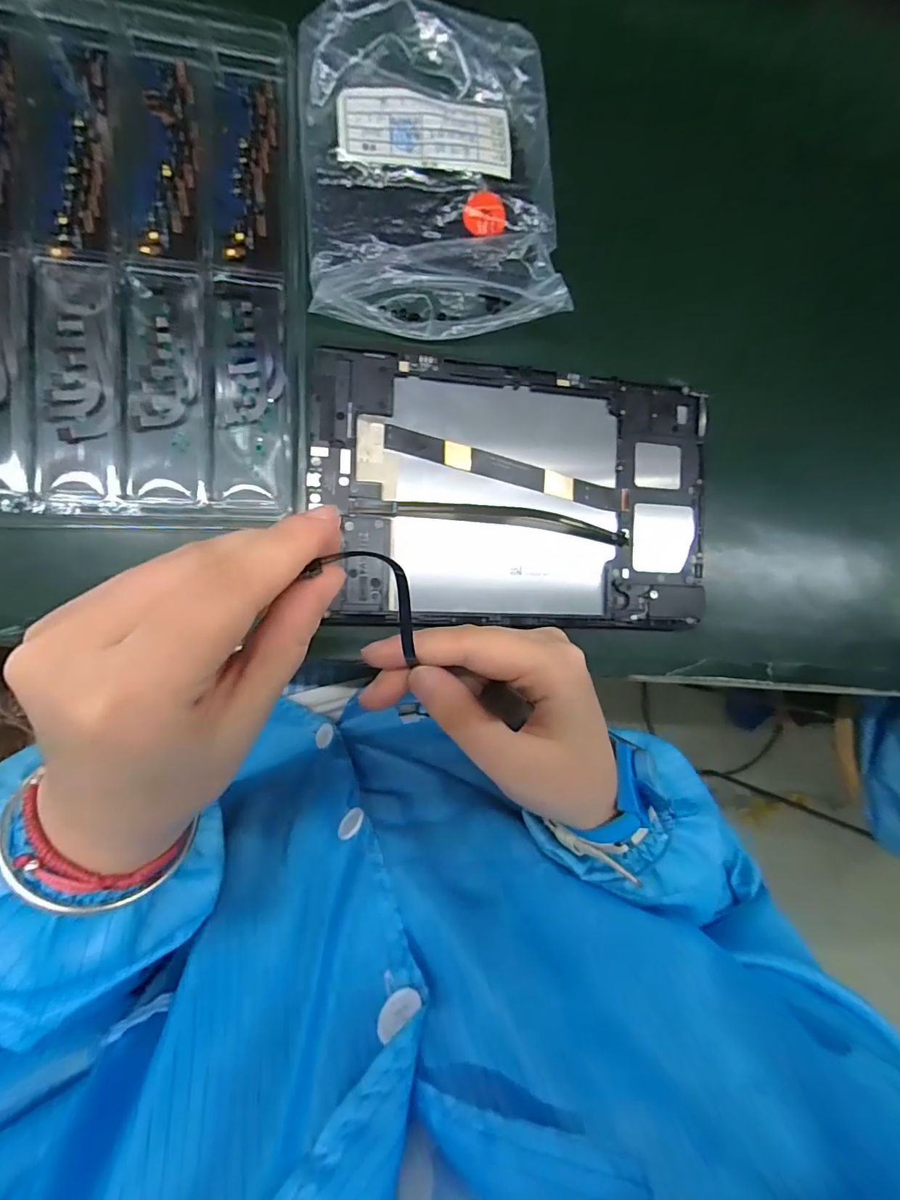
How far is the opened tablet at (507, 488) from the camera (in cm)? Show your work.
Edge pixels: (304, 488), (702, 488)
True size ≈ 23.0 cm
Size in the image = 702 − 304 = 398 px
Focal length ≈ 490 px
Depth = focal length × true size ÷ size in the image = 490 × 23.0 ÷ 398 = 28.3 cm
